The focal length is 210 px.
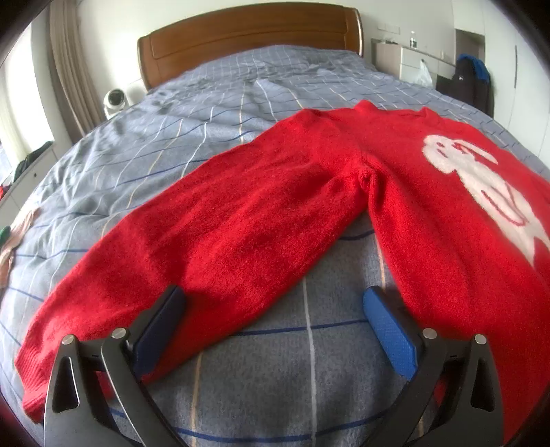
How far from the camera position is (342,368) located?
0.067 meters

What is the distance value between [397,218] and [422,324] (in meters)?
0.061

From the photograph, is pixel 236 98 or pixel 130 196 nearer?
pixel 130 196

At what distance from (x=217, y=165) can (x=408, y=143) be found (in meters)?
0.191

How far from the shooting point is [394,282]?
0.298 feet

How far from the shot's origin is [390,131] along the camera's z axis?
201 mm

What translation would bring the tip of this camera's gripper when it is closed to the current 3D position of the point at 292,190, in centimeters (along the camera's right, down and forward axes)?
(1.3, -5.9, 0.6)

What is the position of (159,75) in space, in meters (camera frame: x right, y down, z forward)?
(-0.923, -1.238, 1.201)

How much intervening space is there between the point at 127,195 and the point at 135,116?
54.7 centimetres

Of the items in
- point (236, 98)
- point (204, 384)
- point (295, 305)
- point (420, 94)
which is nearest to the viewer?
point (204, 384)

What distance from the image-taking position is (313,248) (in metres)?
0.107

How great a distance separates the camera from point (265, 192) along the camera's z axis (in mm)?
136

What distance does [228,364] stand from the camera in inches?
2.80

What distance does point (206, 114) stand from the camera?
303 millimetres

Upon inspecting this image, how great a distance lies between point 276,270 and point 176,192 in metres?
0.100

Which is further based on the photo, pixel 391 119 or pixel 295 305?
pixel 391 119

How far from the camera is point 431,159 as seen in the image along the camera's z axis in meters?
0.152

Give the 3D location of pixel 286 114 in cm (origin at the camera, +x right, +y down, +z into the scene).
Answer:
(1.9, -16.3, 27.4)

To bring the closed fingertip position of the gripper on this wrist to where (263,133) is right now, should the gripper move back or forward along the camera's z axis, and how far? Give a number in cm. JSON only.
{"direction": "forward", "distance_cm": 7.4}

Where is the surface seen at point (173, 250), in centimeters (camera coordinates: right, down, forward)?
(-5.9, 1.3, 11.6)

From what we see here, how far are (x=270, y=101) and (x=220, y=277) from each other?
0.341 m

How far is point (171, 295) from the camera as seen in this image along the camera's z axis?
0.087 meters

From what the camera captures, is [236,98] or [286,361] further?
[236,98]

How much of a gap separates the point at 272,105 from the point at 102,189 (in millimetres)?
283

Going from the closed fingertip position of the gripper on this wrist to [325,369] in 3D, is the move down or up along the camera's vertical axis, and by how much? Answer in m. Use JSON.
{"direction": "down", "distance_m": 0.020}

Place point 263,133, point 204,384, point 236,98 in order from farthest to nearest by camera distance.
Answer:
1. point 236,98
2. point 263,133
3. point 204,384

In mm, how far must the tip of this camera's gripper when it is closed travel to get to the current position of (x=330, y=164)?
97
